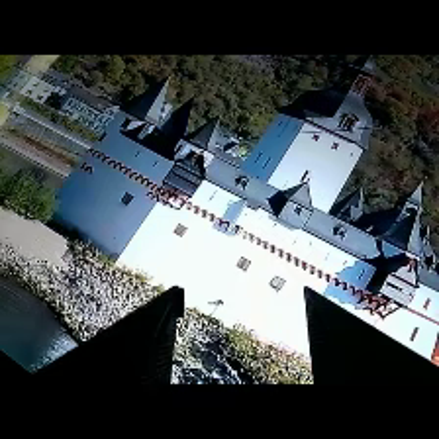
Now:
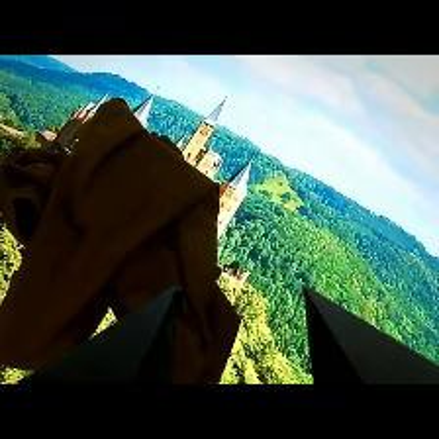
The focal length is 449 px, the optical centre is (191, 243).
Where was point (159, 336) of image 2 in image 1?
on the gripper
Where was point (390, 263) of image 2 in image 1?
out of view
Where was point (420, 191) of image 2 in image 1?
out of view
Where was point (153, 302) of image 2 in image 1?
on the gripper
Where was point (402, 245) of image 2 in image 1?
out of view
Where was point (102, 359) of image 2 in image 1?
on the gripper
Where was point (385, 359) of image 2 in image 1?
on the gripper
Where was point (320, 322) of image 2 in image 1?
on the gripper
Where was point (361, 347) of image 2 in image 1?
on the gripper
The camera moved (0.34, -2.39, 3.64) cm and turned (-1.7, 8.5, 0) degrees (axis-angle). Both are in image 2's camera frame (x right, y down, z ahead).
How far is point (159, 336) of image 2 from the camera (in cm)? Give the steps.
Same point in image 1: it moves with the camera, so can't triangulate
Depth: about 13.2 cm
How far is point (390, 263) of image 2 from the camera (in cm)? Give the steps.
Same point in image 1: out of view, so can't triangulate
Depth: about 59.3 cm
